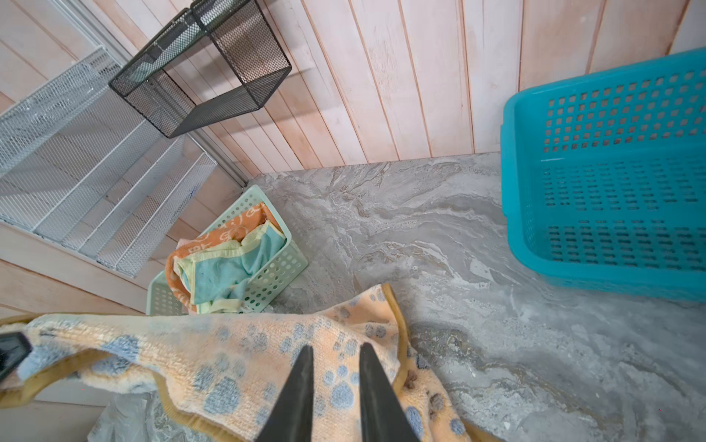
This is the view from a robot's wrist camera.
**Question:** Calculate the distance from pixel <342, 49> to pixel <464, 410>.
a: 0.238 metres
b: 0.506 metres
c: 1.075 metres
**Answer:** b: 0.506 metres

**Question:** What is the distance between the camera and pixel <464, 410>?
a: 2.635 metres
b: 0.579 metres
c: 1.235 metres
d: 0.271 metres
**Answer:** d: 0.271 metres

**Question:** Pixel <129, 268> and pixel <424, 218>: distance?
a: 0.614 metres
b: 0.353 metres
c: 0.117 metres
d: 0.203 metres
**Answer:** a: 0.614 metres

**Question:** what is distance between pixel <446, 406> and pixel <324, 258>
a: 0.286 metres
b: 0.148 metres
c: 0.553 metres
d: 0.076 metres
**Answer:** a: 0.286 metres

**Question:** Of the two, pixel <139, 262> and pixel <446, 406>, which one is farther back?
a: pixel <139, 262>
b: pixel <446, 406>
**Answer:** a: pixel <139, 262>

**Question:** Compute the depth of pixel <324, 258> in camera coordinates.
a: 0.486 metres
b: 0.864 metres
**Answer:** a: 0.486 metres

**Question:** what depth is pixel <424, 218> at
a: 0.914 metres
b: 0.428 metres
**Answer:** b: 0.428 metres

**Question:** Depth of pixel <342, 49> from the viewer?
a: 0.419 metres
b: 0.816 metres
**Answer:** a: 0.419 metres

